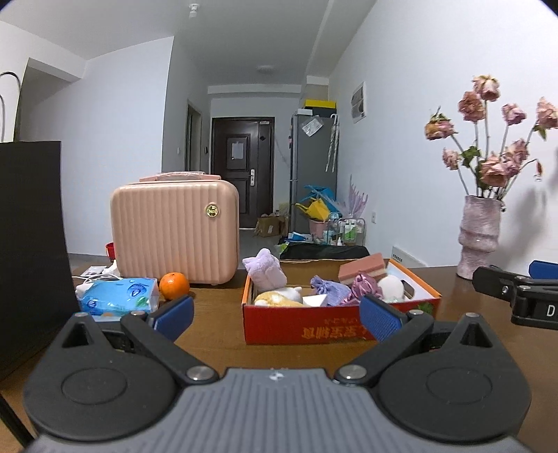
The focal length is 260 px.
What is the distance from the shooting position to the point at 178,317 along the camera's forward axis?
0.12m

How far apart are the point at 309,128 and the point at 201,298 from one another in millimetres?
2869

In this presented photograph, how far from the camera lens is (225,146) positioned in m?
4.67

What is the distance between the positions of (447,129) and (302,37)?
2862 mm

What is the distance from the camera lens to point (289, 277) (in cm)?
58.6

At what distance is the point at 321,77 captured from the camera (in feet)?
11.03

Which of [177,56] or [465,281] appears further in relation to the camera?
[177,56]

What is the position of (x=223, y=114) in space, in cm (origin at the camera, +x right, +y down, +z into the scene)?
(-103.5, -224.0, 450.0)

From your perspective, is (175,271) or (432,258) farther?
(432,258)

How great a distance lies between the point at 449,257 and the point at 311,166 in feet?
7.50

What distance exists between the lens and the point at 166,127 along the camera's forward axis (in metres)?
2.55

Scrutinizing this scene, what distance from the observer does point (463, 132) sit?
85.9cm

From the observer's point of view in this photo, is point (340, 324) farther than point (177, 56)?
No

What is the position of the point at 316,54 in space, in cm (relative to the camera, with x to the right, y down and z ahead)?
(48.2, -222.9, 268.0)

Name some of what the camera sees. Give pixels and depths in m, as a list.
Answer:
- brown table (216, 331): 0.406 m

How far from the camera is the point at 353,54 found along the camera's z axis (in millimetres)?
2160

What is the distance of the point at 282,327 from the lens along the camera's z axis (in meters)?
0.36

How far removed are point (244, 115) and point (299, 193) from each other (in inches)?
94.37
